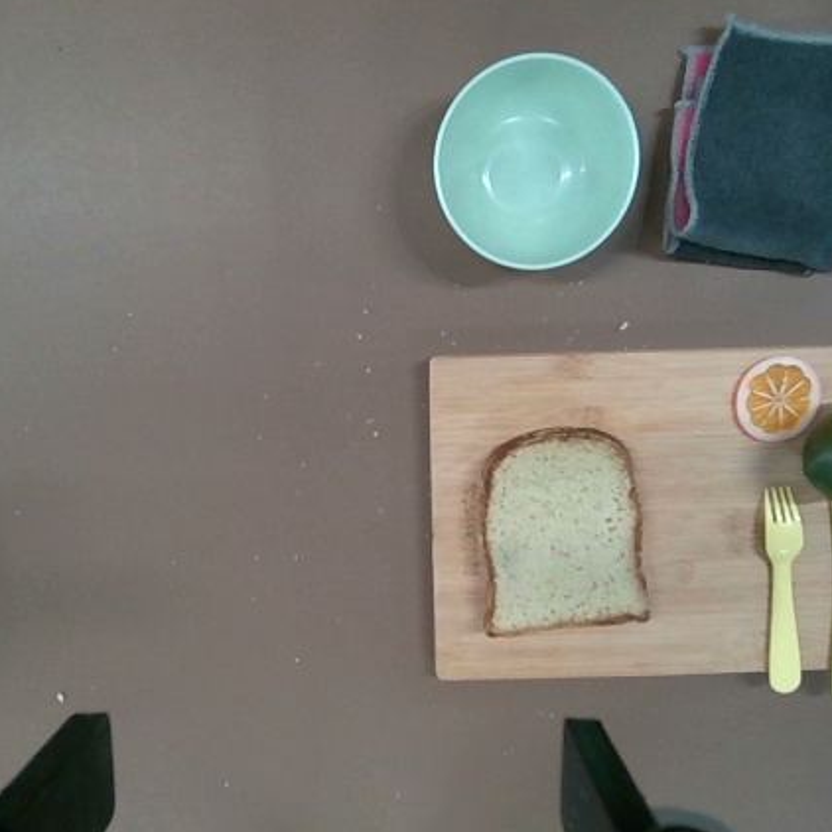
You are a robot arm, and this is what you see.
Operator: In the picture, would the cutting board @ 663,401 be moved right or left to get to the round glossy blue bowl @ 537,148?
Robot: Left
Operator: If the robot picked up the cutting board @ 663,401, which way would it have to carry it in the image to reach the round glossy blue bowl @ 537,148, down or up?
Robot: Up
